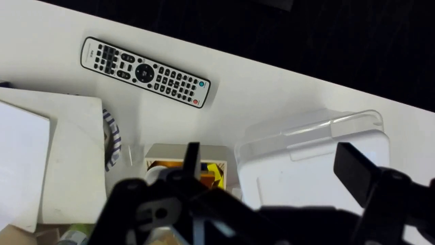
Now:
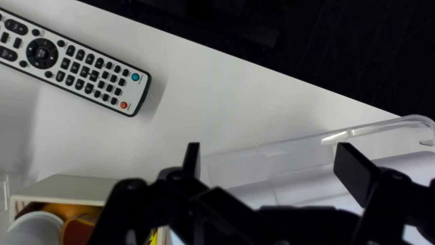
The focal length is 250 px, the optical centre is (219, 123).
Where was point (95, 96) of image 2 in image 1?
[178, 97]
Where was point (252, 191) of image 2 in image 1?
[278, 153]
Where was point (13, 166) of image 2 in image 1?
[129, 139]
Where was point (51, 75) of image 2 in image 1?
[151, 86]
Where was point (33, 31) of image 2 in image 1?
[138, 59]
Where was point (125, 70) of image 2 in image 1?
[195, 80]
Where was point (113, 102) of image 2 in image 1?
[188, 100]
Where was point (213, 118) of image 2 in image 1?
[249, 104]
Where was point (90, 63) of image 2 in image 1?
[173, 77]
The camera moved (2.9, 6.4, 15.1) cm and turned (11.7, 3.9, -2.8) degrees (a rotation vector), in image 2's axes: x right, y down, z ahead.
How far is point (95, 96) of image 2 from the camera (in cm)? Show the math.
In image 1: (178, 97)
Lens distortion: small
Without the rotation = (178, 97) rotated by (-11.7, -3.9, 2.8) degrees = (160, 146)
Parallax in x = 160 − 95 = 65 px
Pixels from centre = 160 − 219 = -59 px
Depth = (focal length × move right − pixels from centre × move ahead) / parallax = (250 × 2.9 − (-59) × 15.1) / 65 = (725 − (-890.9)) / 65 = 1615.9 / 65 = 24.9 cm
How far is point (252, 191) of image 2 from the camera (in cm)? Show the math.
In image 1: (278, 153)
Lens distortion: small
Without the rotation = (278, 153) rotated by (-11.7, -3.9, 2.8) degrees = (260, 209)
Parallax in y = 209 − 191 = 18 px
Pixels from centre = 209 − 123 = 86 px
Depth = (focal length × move down − pixels from centre × move ahead) / parallax = (250 × 6.4 − 86 × 15.1) / 18 = (1600 − 1298.6) / 18 = 301.4 / 18 = 16.7 cm
